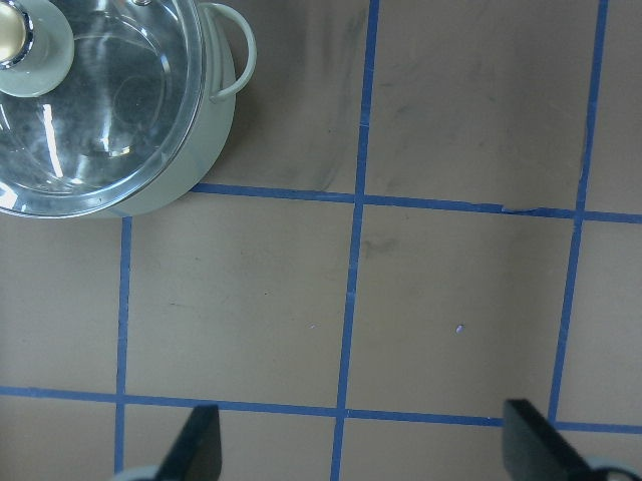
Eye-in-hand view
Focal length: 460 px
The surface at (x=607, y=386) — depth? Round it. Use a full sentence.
From the look of it, the surface at (x=607, y=386) is 52 cm from the camera.
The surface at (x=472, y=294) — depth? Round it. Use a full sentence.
From the look of it, the surface at (x=472, y=294) is 50 cm from the camera.
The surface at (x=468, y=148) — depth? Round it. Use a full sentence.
From the look of it, the surface at (x=468, y=148) is 48 cm from the camera.
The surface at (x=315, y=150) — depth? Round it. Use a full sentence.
From the look of it, the surface at (x=315, y=150) is 48 cm from the camera.
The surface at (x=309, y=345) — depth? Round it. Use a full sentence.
From the look of it, the surface at (x=309, y=345) is 51 cm from the camera.
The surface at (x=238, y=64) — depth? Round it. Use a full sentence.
From the look of it, the surface at (x=238, y=64) is 47 cm from the camera.
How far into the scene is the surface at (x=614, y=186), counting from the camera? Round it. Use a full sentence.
The surface at (x=614, y=186) appears at a camera distance of 49 cm.
